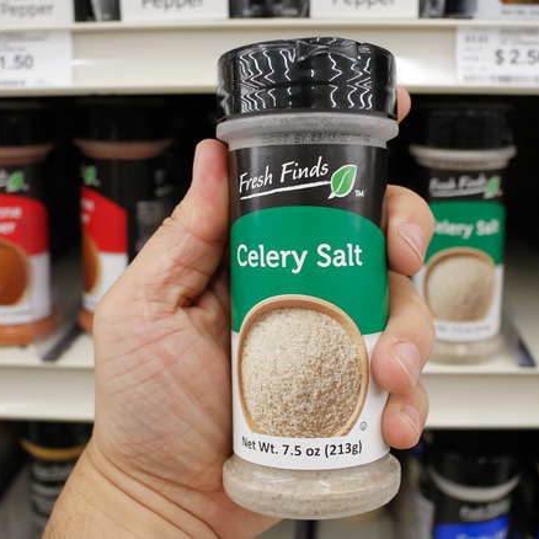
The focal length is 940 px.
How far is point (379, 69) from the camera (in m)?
0.318
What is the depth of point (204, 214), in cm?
35.4
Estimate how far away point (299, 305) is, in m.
0.315
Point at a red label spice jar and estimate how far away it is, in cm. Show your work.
Location: (4, 222)
Edge pixels: (1, 101), (9, 345)
Span in the image = sqrt((9 - 1)**2 + (345 - 101)**2) = 244 px
Real span ~ 12.0 cm
Depth = focal length * real span / span in the image = 940 * 12.0 / 244 = 46.2 cm
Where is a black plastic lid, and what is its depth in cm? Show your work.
Location: (307, 76)
Edge pixels: (219, 79), (395, 75)
Span in the image = sqrt((395 - 219)**2 + (79 - 75)**2) = 176 px
Real span ~ 5.8 cm
Depth = focal length * real span / span in the image = 940 * 5.8 / 176 = 31.0 cm
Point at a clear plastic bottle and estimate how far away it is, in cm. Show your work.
Location: (309, 275)
Edge pixels: (309, 38), (309, 518)
Span in the image = 518 - 38 = 480 px
Real span ~ 16.2 cm
Depth = focal length * real span / span in the image = 940 * 16.2 / 480 = 31.7 cm
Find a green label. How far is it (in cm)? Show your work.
Location: (310, 261)
Edge pixels: (230, 247), (388, 277)
Span in the image = sqrt((388 - 230)**2 + (277 - 247)**2) = 161 px
Real span ~ 5.4 cm
Depth = focal length * real span / span in the image = 940 * 5.4 / 161 = 31.5 cm
